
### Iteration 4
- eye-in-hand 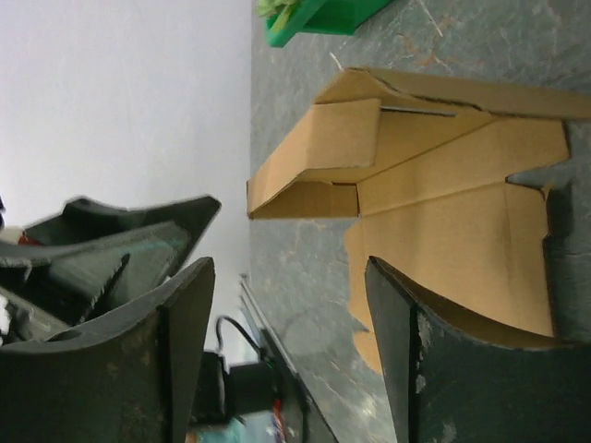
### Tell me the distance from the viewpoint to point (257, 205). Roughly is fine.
21 centimeters.

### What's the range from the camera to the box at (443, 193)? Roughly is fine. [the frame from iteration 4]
18 centimeters.


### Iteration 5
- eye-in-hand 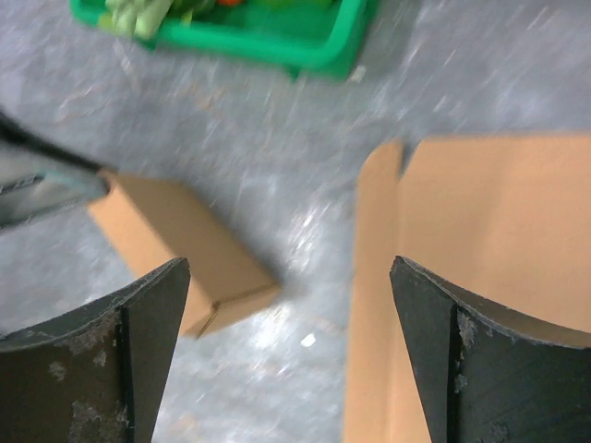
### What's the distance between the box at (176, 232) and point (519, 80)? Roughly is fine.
25 centimeters.

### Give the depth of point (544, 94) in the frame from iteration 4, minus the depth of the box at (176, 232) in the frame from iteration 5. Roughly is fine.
-12 centimeters.


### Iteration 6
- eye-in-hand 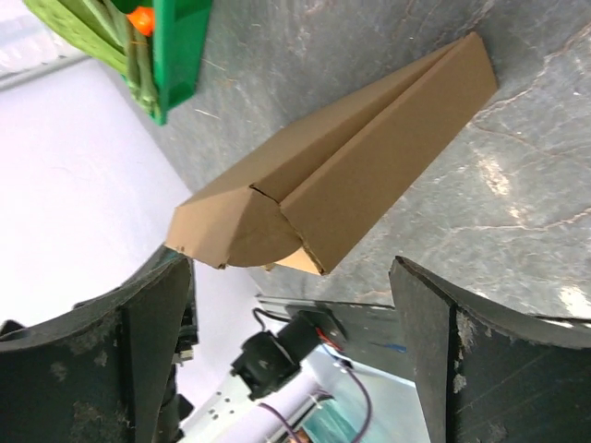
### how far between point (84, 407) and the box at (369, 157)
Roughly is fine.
12 centimeters.

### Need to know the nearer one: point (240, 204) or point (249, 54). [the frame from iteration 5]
Point (249, 54).

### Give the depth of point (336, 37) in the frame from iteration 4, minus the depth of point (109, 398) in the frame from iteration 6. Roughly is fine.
21 centimeters.

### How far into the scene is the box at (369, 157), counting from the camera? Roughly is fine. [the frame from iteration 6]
14 centimeters.

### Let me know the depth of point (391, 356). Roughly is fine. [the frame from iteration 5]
25 centimeters.

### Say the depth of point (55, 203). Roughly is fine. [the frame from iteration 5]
23 centimeters.

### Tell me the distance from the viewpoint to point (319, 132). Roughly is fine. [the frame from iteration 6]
15 centimeters.

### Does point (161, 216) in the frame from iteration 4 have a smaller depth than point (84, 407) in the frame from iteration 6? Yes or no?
No.

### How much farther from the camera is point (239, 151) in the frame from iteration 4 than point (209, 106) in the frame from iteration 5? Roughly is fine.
39 centimeters.

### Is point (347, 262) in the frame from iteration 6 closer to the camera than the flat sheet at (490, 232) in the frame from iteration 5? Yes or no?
No.

